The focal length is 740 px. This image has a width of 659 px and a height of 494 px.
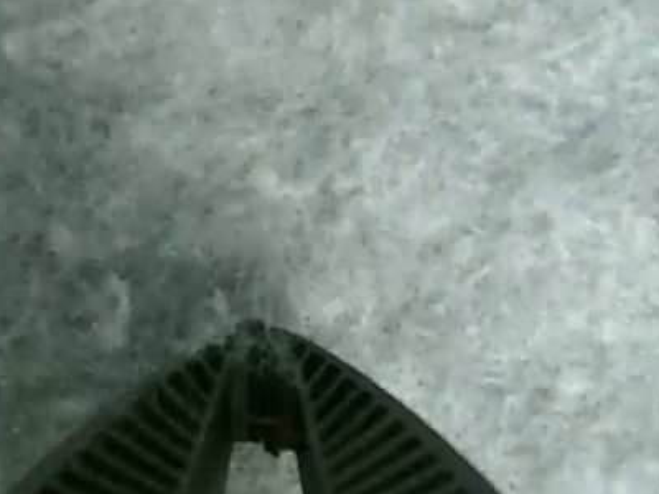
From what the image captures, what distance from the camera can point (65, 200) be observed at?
0.443 ft

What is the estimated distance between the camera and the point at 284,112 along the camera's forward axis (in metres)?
0.14

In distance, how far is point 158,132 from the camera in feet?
0.45

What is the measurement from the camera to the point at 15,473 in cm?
13.2

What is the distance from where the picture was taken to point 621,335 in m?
0.13

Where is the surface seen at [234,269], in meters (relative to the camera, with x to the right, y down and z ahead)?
(-0.017, 0.004, 0.134)

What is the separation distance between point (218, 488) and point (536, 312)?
6.2 centimetres

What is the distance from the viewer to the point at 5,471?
0.434ft

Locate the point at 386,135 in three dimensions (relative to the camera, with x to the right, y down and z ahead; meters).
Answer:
(0.010, -0.020, 0.136)

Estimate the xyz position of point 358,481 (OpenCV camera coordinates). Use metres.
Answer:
(0.004, 0.029, 0.094)

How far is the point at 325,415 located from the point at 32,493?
0.04 metres

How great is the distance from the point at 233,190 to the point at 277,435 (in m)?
0.04

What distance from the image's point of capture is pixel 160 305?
0.438 ft

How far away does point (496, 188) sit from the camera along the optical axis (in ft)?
0.44

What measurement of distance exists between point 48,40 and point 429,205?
0.257ft

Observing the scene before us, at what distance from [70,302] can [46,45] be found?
0.05 meters

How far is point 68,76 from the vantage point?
0.454ft
